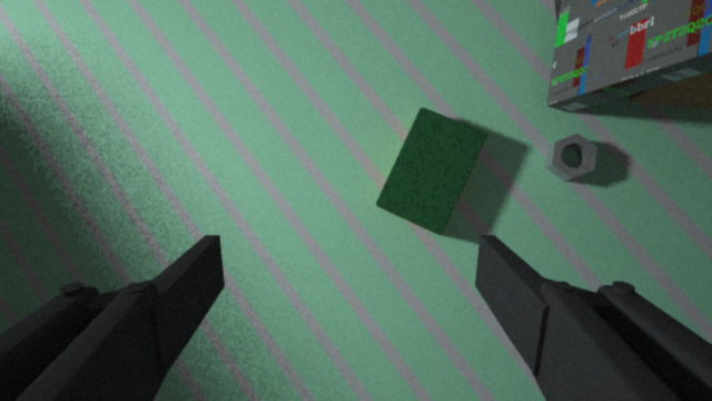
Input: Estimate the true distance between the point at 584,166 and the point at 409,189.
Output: 16.7 centimeters
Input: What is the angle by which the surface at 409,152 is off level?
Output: 0 degrees
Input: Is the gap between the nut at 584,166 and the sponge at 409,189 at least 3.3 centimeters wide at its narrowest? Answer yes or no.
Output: Yes
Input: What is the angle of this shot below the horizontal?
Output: 80 degrees
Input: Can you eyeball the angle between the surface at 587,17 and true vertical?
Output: 24 degrees
